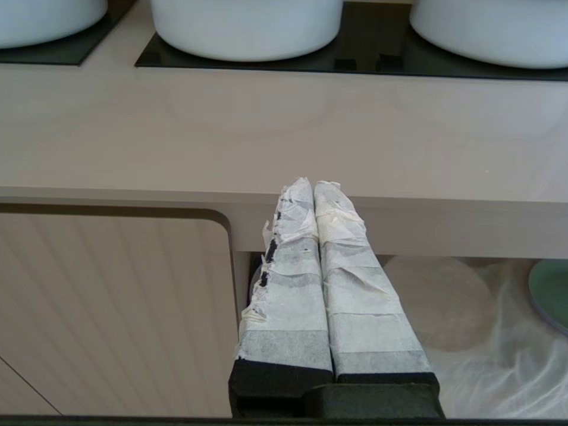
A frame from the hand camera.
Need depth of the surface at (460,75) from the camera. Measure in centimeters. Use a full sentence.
The estimated depth of the surface at (460,75) from the camera is 59.4 cm.
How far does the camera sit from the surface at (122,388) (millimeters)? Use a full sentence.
The surface at (122,388) is at a depth of 716 mm.
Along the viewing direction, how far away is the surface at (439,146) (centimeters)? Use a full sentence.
In camera coordinates, the surface at (439,146) has a depth of 45.6 cm.
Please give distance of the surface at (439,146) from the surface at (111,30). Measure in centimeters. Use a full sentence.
From the surface at (439,146) to the surface at (111,30) it is 58.9 cm.
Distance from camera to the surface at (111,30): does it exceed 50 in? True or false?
False.
